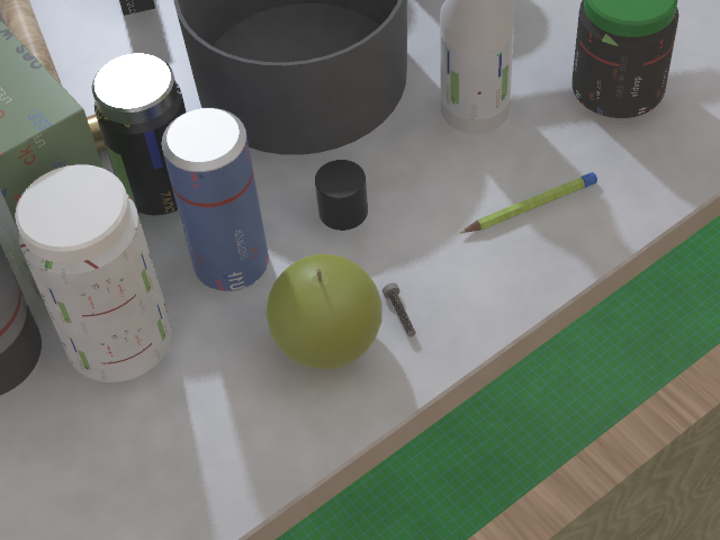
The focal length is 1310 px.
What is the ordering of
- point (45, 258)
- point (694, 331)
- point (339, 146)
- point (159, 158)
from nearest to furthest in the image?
point (45, 258)
point (159, 158)
point (339, 146)
point (694, 331)

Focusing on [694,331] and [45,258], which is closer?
[45,258]

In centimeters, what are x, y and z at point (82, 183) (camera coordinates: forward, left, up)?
(77.8, 16.5, 5.1)

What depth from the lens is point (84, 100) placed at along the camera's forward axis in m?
1.02

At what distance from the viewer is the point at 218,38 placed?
105.1 centimetres

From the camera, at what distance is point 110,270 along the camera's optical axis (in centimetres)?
77.2

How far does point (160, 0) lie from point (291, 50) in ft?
0.43

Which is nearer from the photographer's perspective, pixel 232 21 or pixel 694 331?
pixel 232 21

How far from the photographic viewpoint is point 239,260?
0.88 metres

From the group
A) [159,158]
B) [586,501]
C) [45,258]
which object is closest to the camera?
[586,501]

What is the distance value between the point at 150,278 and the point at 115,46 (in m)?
0.31

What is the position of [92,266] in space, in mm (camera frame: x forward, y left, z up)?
(764, 156, 2)

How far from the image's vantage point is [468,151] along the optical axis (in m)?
0.97

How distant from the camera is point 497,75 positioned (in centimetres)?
93.7

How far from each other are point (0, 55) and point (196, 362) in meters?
0.23

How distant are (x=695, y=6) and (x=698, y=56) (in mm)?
58

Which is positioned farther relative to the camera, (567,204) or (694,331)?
(694,331)

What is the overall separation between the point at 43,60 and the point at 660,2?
46.9 centimetres

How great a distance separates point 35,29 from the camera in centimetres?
104.3

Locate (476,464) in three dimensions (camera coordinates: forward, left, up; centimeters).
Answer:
(166.1, -14.8, -24.6)

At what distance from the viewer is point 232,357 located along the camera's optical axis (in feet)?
2.86

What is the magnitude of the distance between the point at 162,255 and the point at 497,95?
0.27 metres

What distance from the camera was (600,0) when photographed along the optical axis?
91.6cm
